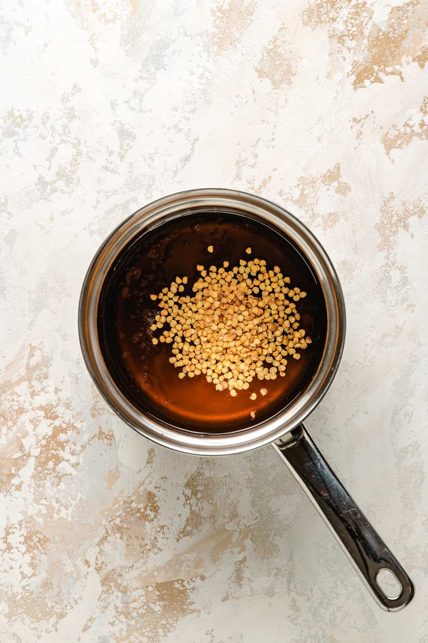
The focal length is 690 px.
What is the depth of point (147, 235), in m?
0.502
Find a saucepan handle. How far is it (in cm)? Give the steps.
Location: (345, 518)
Opposite edges: (285, 433), (403, 606)
Span in pixels = √((403 - 285)² + (606 - 433)²) = 209 px
Actual span ≈ 14.1 cm
Distance = focal length × actual span / span in pixels = 690 × 14.1 / 209 = 46.6 cm
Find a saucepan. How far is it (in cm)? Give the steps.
Location: (271, 426)
Opposite edges: (139, 211), (402, 606)
Span in pixels = √((402 - 139)² + (606 - 211)²) = 475 px
Actual span ≈ 33.6 cm
Distance = focal length × actual span / span in pixels = 690 × 33.6 / 475 = 48.8 cm
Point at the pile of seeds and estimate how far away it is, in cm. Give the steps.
Location: (232, 324)
Opposite edges: (150, 327), (297, 322)
Span in pixels = √((297 - 150)² + (327 - 322)²) = 147 px
Actual span ≈ 10.7 cm
Distance = focal length × actual span / span in pixels = 690 × 10.7 / 147 = 50.2 cm
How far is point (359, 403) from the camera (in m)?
0.555
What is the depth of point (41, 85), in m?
0.547
